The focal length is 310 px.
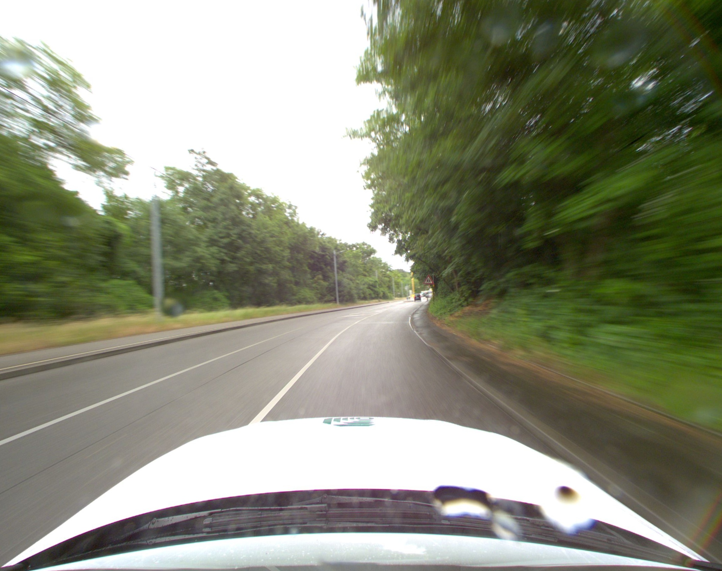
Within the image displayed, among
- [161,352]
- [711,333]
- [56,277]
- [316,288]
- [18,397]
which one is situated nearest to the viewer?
[711,333]

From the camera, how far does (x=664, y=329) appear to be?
4777 mm

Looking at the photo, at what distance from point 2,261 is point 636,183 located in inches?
711

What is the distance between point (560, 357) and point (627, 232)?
2698 millimetres

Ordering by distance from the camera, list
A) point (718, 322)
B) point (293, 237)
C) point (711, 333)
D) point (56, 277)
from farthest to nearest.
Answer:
point (293, 237)
point (56, 277)
point (718, 322)
point (711, 333)

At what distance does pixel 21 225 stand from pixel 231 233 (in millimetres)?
16982

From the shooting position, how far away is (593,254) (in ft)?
22.2

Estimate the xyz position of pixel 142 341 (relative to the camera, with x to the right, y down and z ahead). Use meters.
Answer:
(-7.88, 1.98, 10.71)

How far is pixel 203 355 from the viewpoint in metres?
8.47

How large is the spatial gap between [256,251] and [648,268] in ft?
108

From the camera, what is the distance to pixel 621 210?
19.6 ft

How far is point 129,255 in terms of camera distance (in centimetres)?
2484

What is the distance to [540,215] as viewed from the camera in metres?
6.87

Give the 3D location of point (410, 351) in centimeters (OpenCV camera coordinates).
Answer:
(141, 191, 918)

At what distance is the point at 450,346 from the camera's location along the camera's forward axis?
9083 millimetres

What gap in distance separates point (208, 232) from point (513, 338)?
27.4 metres

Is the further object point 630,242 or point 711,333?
point 630,242

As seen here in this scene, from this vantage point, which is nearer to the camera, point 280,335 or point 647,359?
point 647,359

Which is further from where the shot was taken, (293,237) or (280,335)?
(293,237)

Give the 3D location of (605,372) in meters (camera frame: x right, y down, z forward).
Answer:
(3.53, 1.26, 4.71)

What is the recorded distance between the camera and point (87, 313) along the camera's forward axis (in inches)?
592

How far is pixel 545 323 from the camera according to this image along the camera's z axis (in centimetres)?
659

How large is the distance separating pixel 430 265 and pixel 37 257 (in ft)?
61.6
